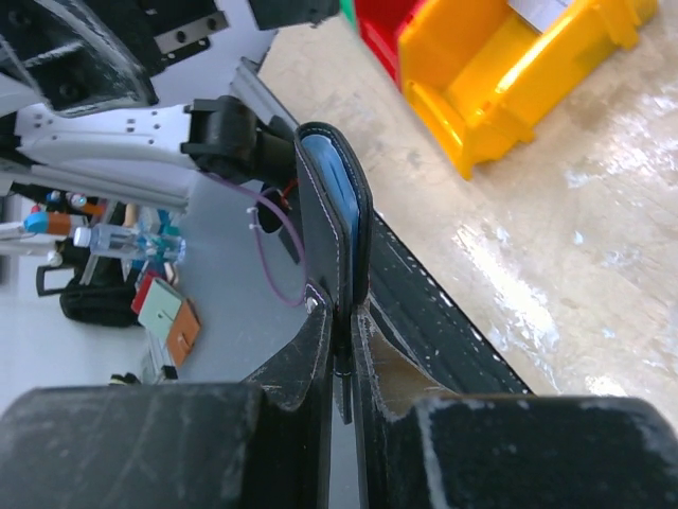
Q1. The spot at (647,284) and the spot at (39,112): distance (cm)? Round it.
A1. 61 centimeters

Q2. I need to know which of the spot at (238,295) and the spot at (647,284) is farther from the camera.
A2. the spot at (238,295)

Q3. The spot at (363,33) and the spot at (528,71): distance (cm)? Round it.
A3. 24 centimeters

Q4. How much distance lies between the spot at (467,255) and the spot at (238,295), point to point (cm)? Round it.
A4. 39 centimeters

